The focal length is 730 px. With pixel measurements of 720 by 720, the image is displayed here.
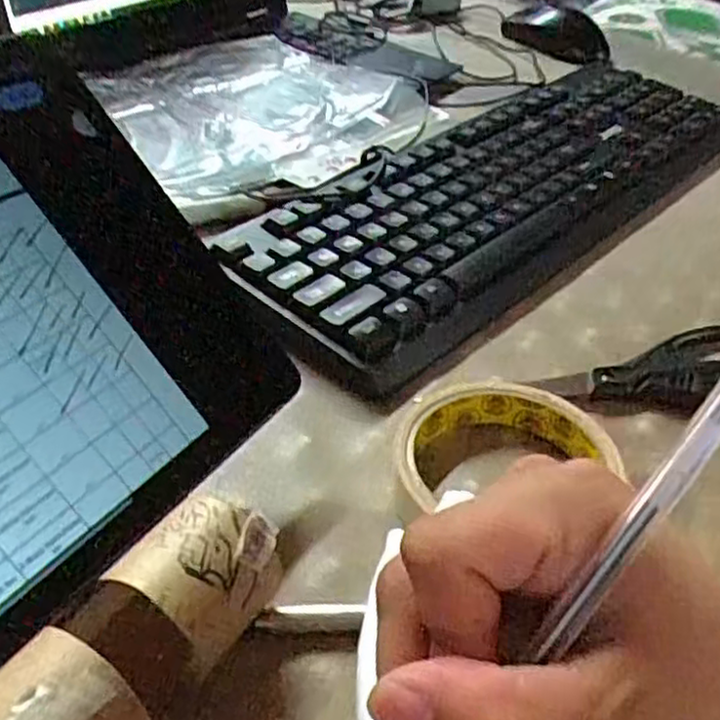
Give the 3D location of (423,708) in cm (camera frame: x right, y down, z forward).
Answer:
(1.3, 7.1, 14.7)

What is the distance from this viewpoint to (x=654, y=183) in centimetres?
51.3

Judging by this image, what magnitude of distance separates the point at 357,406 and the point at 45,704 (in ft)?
0.613

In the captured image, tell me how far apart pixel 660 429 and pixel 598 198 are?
208 millimetres

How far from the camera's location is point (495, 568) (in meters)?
0.156

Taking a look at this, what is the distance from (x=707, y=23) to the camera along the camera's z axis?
1.036 metres

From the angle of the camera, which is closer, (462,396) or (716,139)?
(462,396)

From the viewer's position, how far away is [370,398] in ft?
1.109

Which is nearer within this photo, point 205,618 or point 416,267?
point 205,618

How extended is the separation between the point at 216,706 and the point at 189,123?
36.6 centimetres

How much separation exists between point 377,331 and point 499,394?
6.5 centimetres

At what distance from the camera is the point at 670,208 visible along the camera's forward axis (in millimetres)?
506

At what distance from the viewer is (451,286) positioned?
37.6 cm

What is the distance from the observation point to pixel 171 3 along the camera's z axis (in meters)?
0.604

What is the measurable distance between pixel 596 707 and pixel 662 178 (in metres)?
0.447

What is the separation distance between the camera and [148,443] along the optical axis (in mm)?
240

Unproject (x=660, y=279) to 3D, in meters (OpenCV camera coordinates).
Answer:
(0.179, -0.048, 0.433)

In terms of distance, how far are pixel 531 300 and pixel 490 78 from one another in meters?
0.330

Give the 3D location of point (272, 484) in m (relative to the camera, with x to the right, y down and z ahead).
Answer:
(-0.036, 0.051, 0.296)

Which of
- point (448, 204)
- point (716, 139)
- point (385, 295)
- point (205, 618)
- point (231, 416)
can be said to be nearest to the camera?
point (205, 618)

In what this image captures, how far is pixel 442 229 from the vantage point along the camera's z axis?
0.416 meters

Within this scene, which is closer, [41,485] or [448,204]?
[41,485]

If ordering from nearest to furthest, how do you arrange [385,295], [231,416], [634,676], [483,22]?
[634,676] < [231,416] < [385,295] < [483,22]
